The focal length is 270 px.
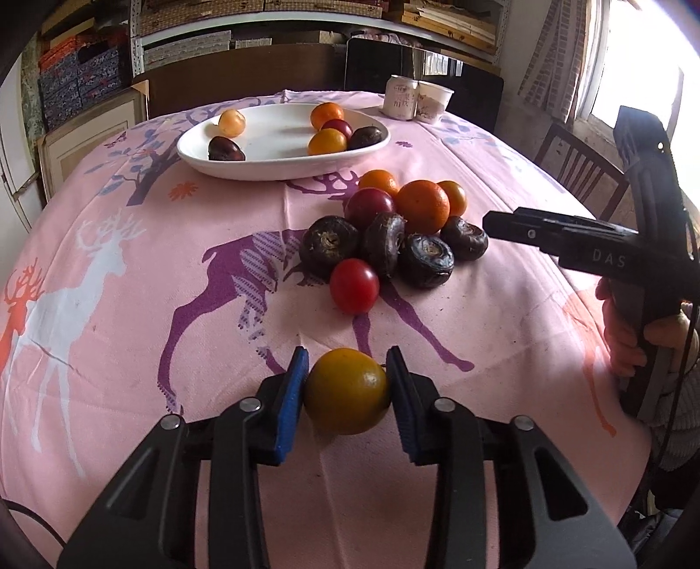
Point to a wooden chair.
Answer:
(577,174)

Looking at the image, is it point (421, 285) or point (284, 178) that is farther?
point (284, 178)

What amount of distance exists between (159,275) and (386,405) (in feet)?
0.555

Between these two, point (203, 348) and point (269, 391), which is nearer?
point (269, 391)

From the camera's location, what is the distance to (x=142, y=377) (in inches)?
4.47

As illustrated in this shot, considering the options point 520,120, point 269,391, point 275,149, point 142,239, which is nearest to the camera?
point 269,391

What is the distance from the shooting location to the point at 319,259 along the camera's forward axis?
16.2 cm

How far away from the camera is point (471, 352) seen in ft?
0.483

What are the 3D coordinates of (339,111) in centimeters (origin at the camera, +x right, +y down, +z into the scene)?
(-0.9, -24.1, 31.1)

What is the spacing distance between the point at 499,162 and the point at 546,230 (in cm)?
32.8

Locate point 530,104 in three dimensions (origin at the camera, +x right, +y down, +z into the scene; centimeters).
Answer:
(102.7, -102.2, 96.8)

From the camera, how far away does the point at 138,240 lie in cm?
17.6

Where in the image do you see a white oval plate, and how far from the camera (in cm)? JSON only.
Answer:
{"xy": [271, 168], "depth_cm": 20.0}

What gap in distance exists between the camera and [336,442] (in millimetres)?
111

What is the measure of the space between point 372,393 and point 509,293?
14.9 cm

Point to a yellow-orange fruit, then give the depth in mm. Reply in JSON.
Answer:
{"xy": [347, 396], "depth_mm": 94}

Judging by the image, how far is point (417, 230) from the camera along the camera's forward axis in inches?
7.77

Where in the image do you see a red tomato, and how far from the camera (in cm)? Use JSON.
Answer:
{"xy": [354, 285], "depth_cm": 14.4}

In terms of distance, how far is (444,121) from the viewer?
0.475 m

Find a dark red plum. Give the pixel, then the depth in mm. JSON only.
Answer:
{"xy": [370, 205], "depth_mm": 180}

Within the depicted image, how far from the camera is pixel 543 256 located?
0.218m

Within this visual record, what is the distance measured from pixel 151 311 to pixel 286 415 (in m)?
0.128
